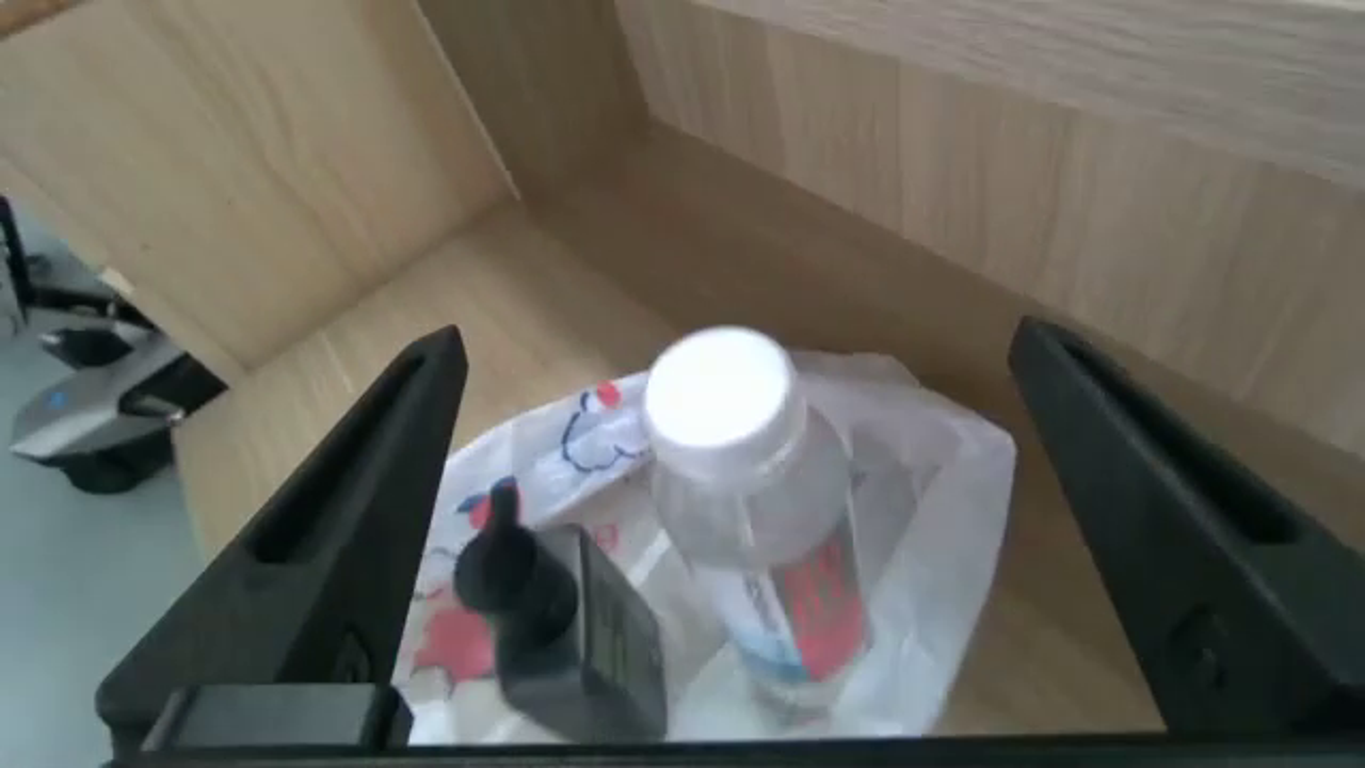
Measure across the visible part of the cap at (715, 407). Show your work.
True span ≈ 3.5 cm
Edges: (649, 430), (795, 381)
Span in pixels = sqrt((795 - 649)^2 + (430 - 381)^2) = 154 px
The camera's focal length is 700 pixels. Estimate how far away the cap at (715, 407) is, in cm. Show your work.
Distance = focal length * true span / span in pixels = 700 * 3.5 / 154 = 15.9 cm
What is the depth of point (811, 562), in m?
0.19
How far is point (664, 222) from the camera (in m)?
0.55
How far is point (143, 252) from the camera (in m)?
0.49
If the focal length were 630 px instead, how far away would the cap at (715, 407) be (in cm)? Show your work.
Distance = focal length * true span / span in pixels = 630 * 3.5 / 154 = 14.3 cm
